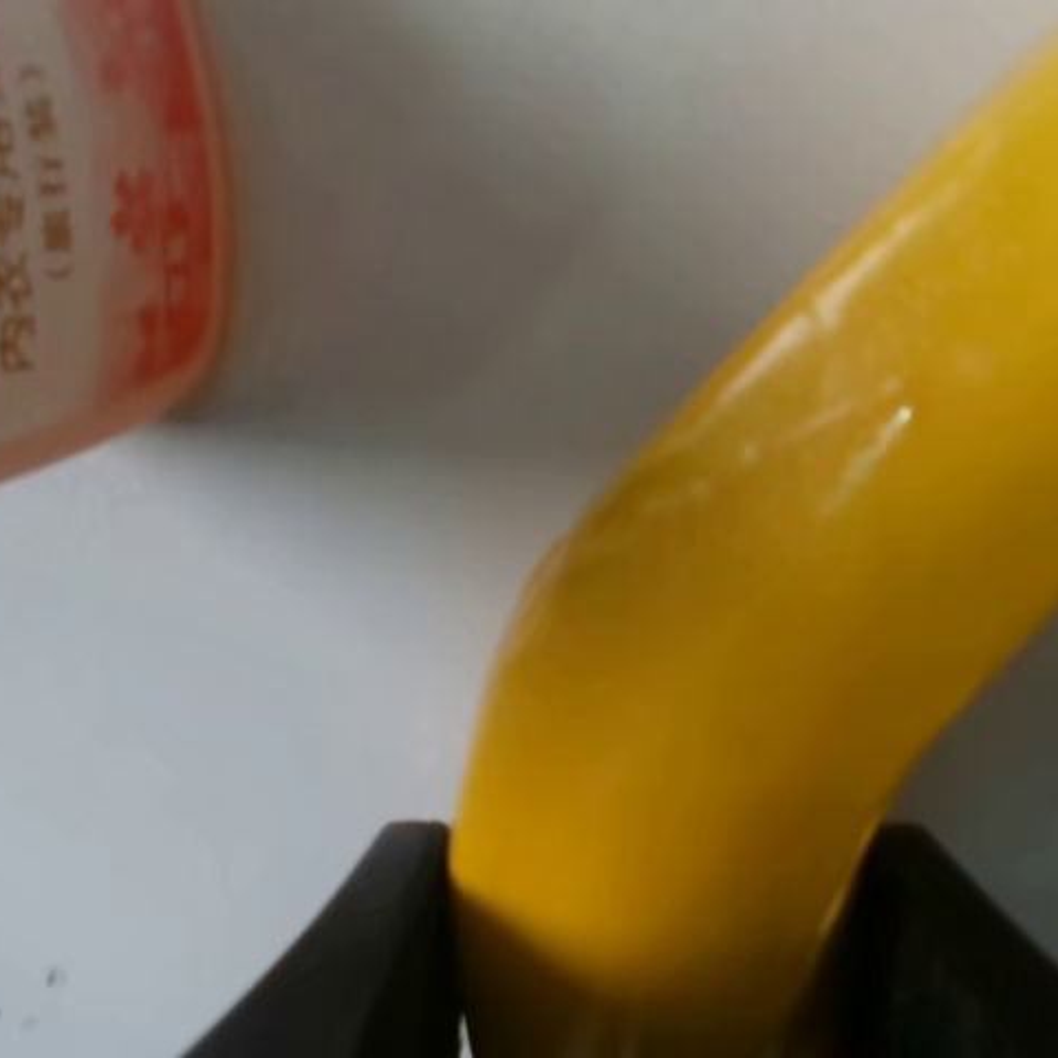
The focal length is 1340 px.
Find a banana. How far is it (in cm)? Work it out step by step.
Position in the image: (825, 574)
Opposite edges: (712, 375), (1028, 635)
Size in pixels = √((1028 − 712)² + (635 − 375)²) = 409 px
Actual size ≈ 2.9 cm
Depth = focal length × actual size ÷ size in pixels = 1340 × 2.9 ÷ 409 = 9.5 cm
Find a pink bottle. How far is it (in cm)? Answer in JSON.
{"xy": [54, 221], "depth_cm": 10.0}
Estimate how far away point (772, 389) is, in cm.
9.4
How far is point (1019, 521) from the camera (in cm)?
9.0
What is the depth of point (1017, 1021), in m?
0.086
